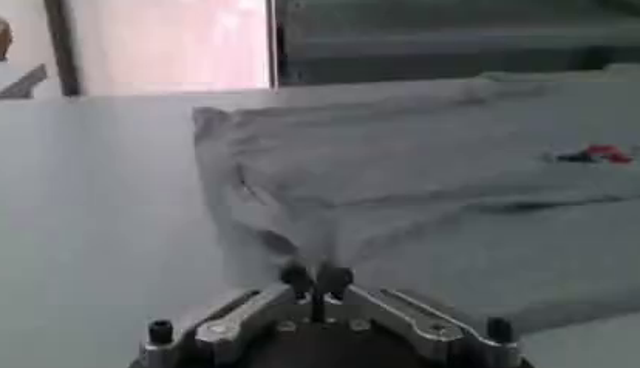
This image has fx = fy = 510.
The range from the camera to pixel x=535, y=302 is 27 centimetres.
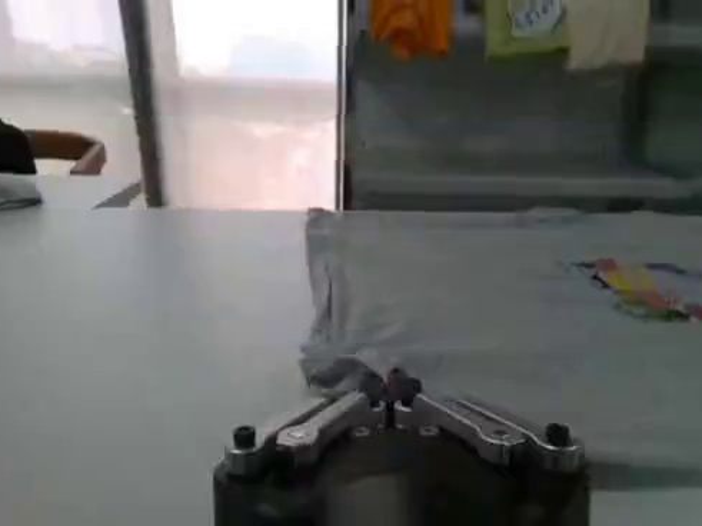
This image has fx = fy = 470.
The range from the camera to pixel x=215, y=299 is 41 centimetres.
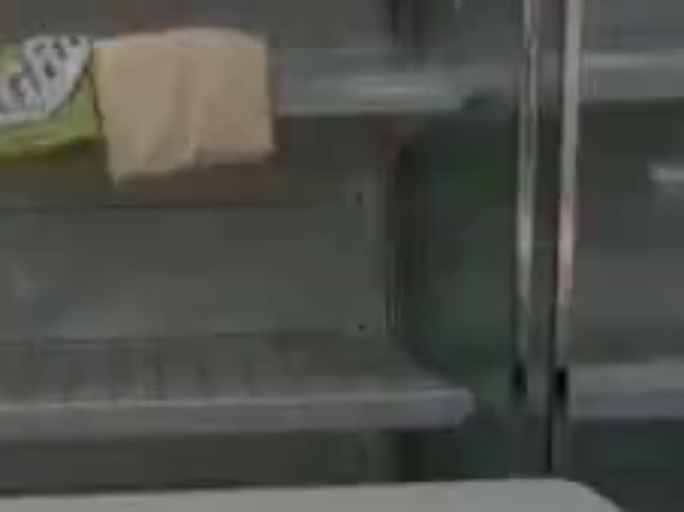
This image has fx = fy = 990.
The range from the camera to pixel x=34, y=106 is 109 centimetres.
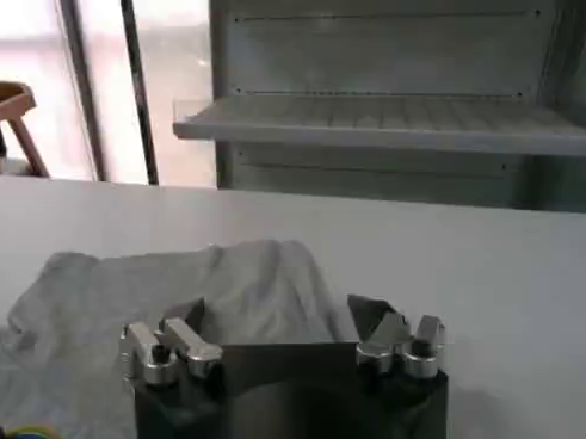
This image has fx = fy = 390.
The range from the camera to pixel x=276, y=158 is 127 centimetres.
